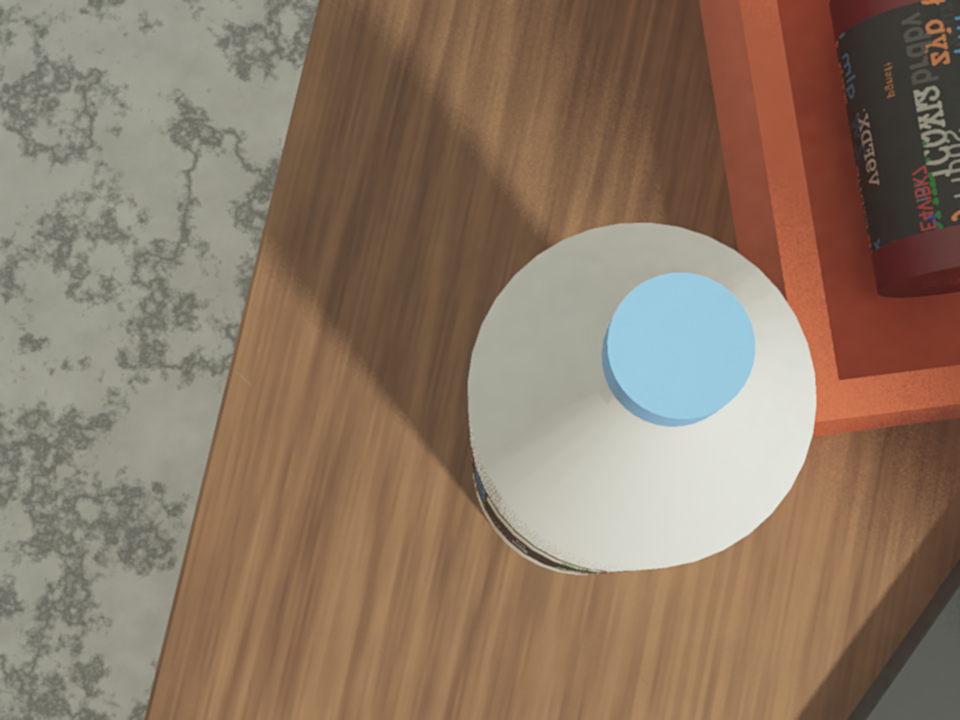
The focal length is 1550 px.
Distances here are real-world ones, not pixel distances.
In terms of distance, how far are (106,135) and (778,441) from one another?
99.1cm

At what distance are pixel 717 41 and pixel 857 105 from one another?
0.063 meters

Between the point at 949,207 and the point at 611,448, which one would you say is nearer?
the point at 611,448

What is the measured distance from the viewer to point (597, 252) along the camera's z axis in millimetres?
380

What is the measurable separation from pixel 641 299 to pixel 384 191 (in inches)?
13.20

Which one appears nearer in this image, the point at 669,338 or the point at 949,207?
the point at 669,338

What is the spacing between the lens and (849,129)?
0.639m

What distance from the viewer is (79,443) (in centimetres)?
123.0

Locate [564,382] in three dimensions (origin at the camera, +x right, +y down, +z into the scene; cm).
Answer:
(1.9, 0.5, 35.1)

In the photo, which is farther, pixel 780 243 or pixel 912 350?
pixel 912 350

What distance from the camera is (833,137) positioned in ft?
2.096

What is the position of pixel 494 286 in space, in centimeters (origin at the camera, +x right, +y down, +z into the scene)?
(0.6, -3.0, 63.3)

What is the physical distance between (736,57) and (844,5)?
50 mm

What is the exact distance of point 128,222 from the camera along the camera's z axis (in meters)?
1.255

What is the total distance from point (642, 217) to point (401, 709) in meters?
0.220

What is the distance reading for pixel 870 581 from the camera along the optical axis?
0.616 metres

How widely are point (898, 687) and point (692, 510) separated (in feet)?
0.861

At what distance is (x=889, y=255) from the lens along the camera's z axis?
58.5cm

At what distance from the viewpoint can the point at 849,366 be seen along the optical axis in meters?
0.625

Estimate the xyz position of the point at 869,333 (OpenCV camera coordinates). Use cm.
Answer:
(15.7, -1.1, 62.7)

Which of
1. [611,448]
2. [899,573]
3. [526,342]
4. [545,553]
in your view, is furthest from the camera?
[899,573]

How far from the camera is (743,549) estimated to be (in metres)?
0.618

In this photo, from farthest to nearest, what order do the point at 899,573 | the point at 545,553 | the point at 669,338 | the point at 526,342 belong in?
the point at 899,573
the point at 545,553
the point at 526,342
the point at 669,338
